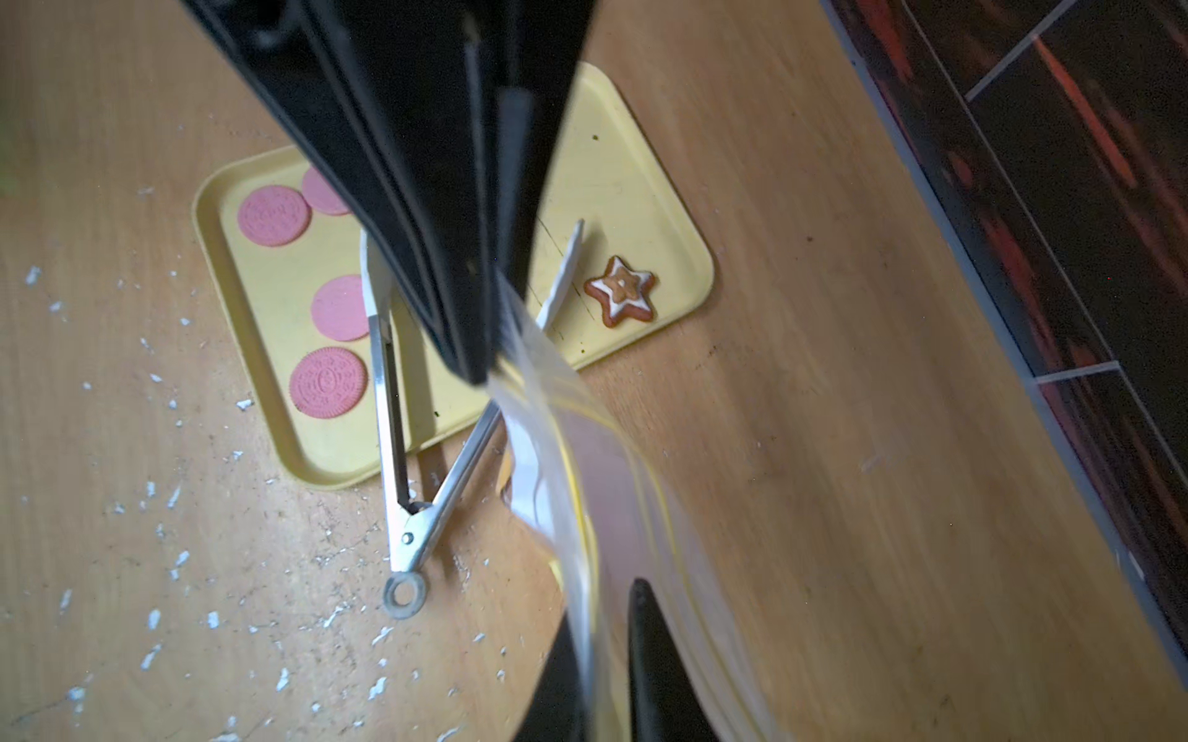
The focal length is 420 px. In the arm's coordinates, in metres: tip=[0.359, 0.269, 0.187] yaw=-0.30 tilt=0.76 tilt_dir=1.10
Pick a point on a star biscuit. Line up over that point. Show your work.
Star biscuit: pixel (623, 291)
Going straight down, the gripper lands at: (558, 537)
Gap right in the picture ≈ 0.039 m
Gap up in the picture ≈ 0.151 m
Picture right, in the arm's axes = (cos(yaw), sin(yaw)) = (cos(-0.30), sin(-0.30)) = (0.955, -0.296)
Picture up, in the arm's axes = (-sin(yaw), cos(yaw)) = (0.296, 0.955)
Move = gap right · picture right + gap up · picture up = 0.039 · (0.955, -0.296) + 0.151 · (0.296, 0.955) = (0.082, 0.133) m
New position = tip + move = (0.359, 0.269) + (0.082, 0.133) = (0.441, 0.402) m
Length of the move = √(0.082² + 0.133²) = 0.156 m
Already lined up (within 0.02 m)? 0.156 ≥ 0.02, so no
